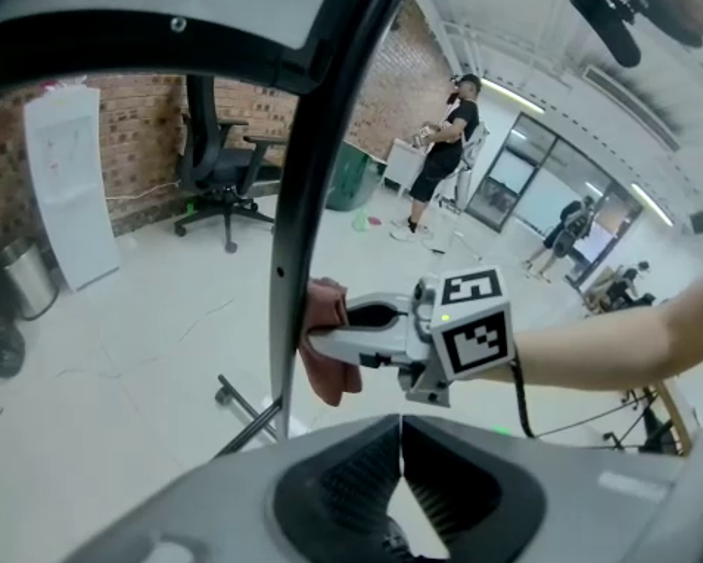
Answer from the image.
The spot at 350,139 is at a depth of 7.4 ft.
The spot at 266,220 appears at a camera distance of 4.3 ft.
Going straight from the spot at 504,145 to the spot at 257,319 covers 14.9 ft.
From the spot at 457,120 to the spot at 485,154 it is 8.8 ft.
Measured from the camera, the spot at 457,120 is 4.6 ft away.
